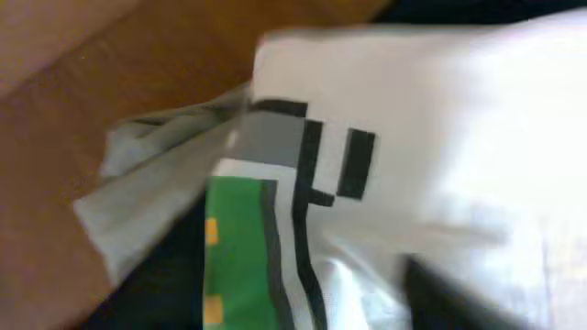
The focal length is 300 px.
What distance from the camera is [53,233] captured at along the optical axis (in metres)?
0.187

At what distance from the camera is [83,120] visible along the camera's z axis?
20.6 centimetres

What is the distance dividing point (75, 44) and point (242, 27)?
0.417ft

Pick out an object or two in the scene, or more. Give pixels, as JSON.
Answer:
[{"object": "grey cloth", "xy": [147, 183]}, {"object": "white garment", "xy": [440, 137]}]

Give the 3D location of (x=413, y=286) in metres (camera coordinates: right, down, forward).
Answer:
(0.032, 0.032, 0.079)

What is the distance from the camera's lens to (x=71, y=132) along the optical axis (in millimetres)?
204

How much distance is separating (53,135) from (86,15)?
9.2 cm

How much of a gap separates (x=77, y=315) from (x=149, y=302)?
5.93 inches

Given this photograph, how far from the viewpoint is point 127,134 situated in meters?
0.188

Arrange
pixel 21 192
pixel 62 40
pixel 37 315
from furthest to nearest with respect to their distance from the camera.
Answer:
1. pixel 62 40
2. pixel 21 192
3. pixel 37 315

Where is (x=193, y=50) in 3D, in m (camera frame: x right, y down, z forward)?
(-0.074, -0.084, 0.218)

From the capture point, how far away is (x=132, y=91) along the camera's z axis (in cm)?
21.0

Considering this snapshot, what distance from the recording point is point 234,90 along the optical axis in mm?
200

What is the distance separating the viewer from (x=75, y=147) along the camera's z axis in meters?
0.201

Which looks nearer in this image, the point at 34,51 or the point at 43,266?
the point at 43,266

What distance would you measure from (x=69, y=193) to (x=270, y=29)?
0.178m

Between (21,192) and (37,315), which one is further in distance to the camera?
(21,192)

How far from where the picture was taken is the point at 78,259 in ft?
0.594
